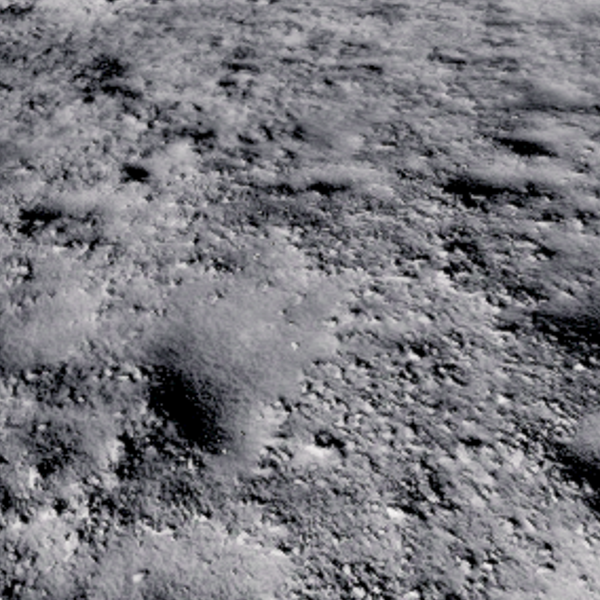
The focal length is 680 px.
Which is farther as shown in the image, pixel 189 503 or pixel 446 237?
pixel 446 237

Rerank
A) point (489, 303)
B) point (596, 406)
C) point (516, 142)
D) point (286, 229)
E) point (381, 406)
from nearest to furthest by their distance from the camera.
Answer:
point (596, 406) < point (381, 406) < point (489, 303) < point (286, 229) < point (516, 142)

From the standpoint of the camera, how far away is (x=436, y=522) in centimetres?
318

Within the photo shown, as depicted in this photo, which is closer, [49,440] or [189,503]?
[189,503]

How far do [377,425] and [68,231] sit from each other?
3.91 meters

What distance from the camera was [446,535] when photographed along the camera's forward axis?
3119 millimetres

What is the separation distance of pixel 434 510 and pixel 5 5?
22.5m

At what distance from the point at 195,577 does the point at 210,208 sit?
3.76m

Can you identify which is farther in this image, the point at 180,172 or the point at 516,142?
the point at 180,172

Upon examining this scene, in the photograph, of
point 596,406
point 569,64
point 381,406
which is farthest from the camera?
point 569,64

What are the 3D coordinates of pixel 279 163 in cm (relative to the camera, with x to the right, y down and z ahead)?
(-19, -145, 698)

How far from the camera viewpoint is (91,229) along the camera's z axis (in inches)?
251

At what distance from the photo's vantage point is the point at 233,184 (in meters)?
6.71

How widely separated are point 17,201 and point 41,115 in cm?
322

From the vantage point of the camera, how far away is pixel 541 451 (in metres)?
3.37

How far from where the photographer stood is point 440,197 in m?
5.76

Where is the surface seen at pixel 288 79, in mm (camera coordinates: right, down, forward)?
(-159, -3259, 9612)

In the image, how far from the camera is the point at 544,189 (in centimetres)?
558

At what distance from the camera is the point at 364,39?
1094 centimetres

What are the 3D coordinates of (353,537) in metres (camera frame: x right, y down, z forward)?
(0.26, 1.03, 3.21)

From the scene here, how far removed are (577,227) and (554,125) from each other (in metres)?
2.18

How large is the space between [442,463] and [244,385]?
132 centimetres

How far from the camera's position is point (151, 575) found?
10.8 ft
